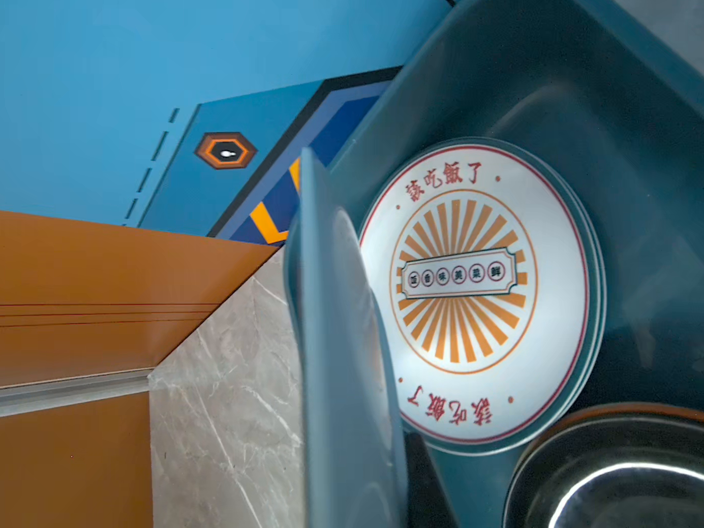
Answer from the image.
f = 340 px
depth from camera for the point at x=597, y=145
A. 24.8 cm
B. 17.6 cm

B

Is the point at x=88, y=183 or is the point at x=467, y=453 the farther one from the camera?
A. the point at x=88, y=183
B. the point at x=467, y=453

A

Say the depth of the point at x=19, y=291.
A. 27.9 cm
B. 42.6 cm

B

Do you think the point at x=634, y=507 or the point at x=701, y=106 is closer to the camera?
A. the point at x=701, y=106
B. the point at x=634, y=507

A

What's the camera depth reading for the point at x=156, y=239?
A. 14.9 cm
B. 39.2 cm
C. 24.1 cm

B

